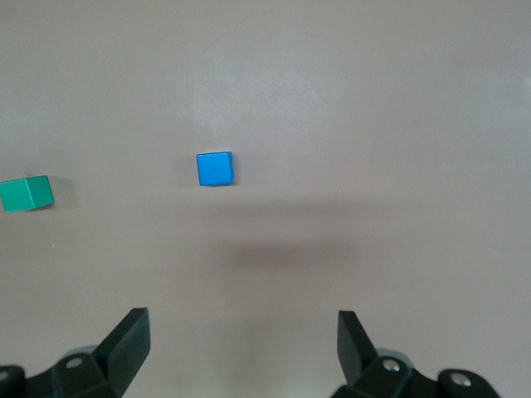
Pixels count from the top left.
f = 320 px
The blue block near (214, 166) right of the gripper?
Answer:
No.
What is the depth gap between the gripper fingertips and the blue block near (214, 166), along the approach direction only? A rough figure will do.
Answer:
Approximately 345 mm.
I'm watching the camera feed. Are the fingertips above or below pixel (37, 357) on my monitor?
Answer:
Above.
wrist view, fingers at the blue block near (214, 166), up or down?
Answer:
Up.
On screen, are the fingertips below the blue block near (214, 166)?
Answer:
Yes.
